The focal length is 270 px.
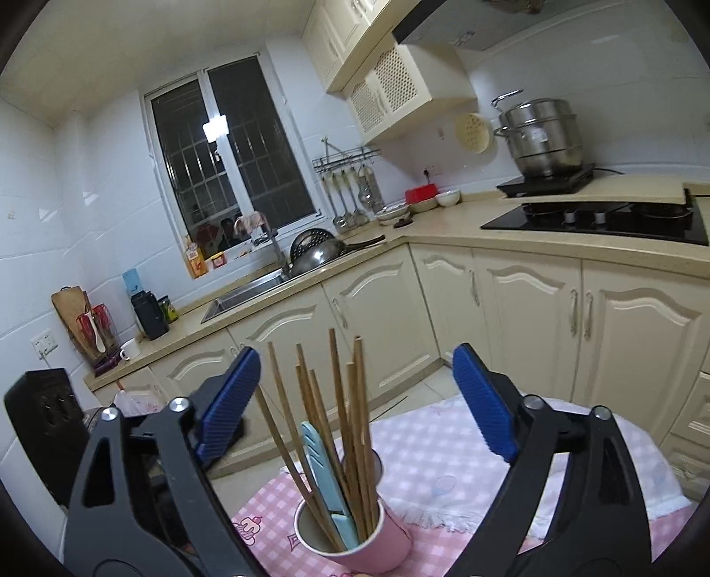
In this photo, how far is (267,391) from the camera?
3.548ft

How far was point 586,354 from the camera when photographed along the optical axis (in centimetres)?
53.5

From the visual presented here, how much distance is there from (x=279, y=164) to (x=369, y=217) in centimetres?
68.4

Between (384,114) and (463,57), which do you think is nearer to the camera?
(463,57)

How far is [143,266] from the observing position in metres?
1.26

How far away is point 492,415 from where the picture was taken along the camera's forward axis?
0.07 metres

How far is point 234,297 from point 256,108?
122.4cm

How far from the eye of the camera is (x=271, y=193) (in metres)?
1.62

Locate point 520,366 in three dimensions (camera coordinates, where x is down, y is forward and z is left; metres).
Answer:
(0.340, 0.834, -0.596)

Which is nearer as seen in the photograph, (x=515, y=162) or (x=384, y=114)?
(x=515, y=162)

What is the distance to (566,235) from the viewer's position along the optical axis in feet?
1.80

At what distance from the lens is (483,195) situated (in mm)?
1378

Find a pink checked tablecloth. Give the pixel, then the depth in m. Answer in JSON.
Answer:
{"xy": [448, 444], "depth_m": 0.296}

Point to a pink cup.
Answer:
(391,548)

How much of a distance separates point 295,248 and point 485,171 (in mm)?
1096

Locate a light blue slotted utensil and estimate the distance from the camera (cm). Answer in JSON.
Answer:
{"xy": [322, 466], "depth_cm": 19.0}

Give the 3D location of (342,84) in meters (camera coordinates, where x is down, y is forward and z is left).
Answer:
(-1.228, 1.472, 0.100)

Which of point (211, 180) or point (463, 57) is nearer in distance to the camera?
point (463, 57)

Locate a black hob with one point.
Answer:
(599, 220)

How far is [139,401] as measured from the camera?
802mm

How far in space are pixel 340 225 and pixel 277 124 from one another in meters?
0.81
